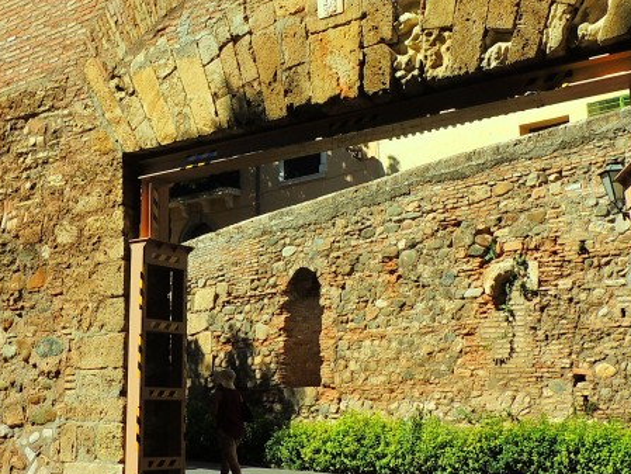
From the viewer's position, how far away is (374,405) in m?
15.5

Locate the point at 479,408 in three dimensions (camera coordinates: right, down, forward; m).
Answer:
(2.17, 2.24, 14.18)

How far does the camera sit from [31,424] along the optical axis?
7.34 metres

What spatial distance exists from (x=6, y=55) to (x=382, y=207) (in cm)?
860

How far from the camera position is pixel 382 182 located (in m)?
15.9

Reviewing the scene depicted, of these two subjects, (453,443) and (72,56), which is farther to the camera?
(453,443)

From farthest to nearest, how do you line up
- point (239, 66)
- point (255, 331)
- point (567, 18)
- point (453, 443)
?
point (255, 331) → point (453, 443) → point (239, 66) → point (567, 18)

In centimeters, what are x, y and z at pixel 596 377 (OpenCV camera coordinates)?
(344, 170, 1312)

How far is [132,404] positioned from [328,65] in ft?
8.28

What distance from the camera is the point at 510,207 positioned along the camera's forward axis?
14.3m

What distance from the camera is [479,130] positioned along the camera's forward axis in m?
21.7

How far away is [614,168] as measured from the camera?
12.2 meters

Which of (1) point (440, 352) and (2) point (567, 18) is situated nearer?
(2) point (567, 18)

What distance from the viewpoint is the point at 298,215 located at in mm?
17053

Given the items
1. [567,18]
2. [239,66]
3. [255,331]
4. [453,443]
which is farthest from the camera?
[255,331]

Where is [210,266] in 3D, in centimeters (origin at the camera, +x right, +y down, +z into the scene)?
(-184, 50, 1832)

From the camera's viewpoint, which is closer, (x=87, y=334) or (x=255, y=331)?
(x=87, y=334)

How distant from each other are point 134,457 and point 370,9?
319 centimetres

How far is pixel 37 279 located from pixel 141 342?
113cm

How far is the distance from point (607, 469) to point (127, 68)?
7.49m

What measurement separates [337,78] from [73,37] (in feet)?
7.94

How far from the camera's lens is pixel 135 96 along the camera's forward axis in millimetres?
7063

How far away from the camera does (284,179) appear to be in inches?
997
